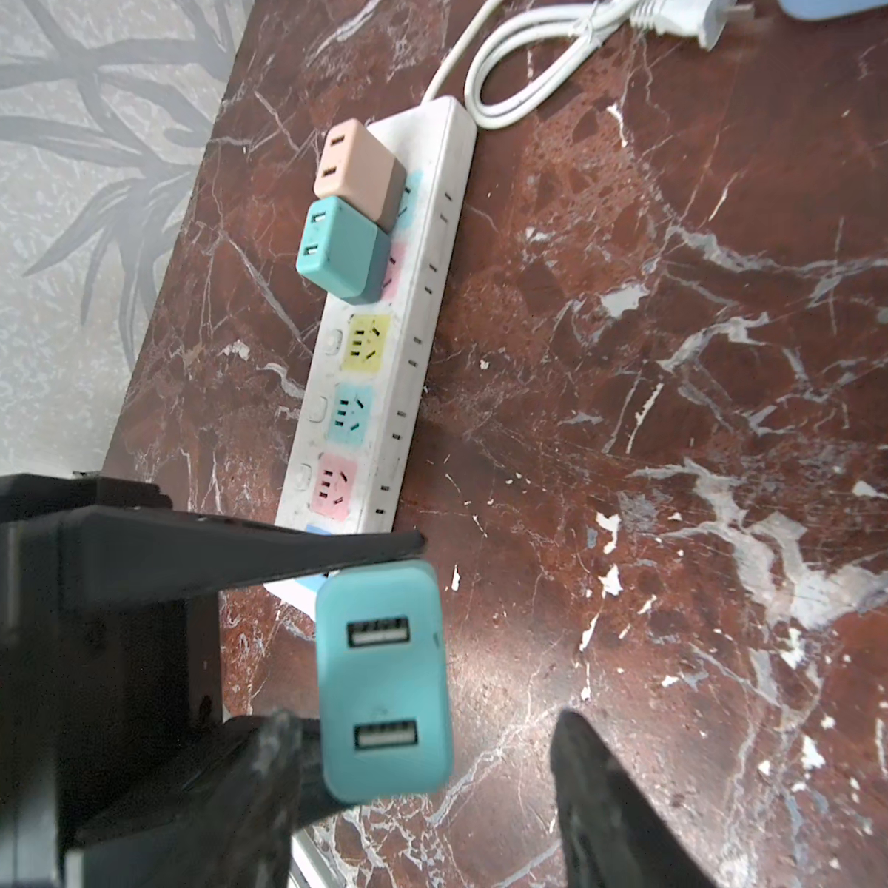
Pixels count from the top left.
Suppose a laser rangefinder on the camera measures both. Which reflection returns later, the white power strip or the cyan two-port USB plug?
The white power strip.
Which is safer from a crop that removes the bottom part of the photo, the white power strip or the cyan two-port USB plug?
The white power strip.
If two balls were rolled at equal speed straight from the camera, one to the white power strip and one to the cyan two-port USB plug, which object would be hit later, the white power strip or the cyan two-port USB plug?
The white power strip.
